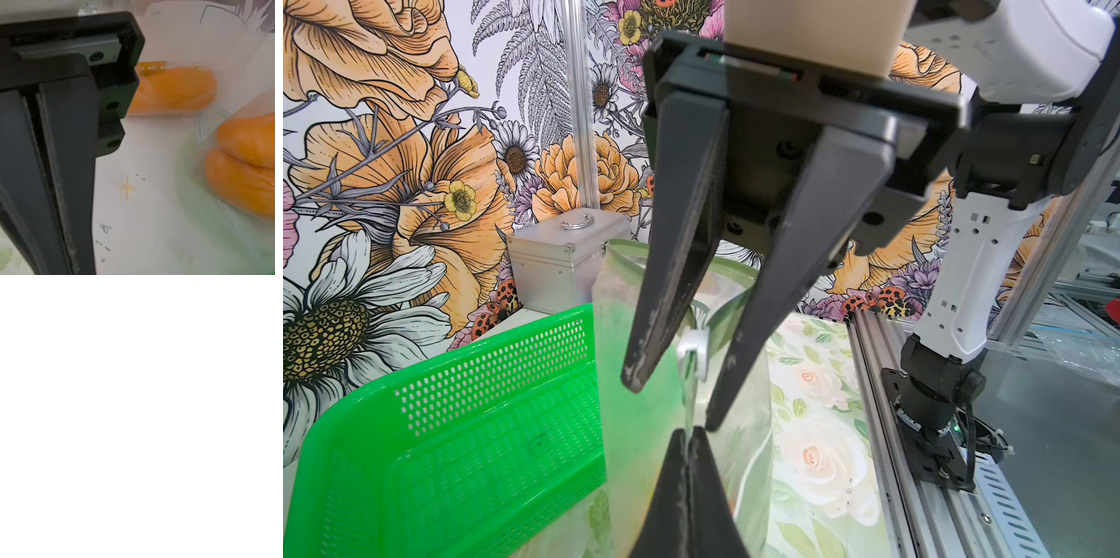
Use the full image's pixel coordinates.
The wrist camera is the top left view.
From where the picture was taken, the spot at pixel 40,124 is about 11.0 centimetres away.
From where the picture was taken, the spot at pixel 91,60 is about 13.4 centimetres away.
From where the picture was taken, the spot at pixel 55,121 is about 10.8 centimetres away.
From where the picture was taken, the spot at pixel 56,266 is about 10.1 centimetres away.
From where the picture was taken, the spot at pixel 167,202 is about 46.4 centimetres away.
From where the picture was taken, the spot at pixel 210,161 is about 46.5 centimetres away.
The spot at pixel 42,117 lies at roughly 10.8 centimetres from the camera.
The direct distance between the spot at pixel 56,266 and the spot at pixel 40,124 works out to 4.2 centimetres.
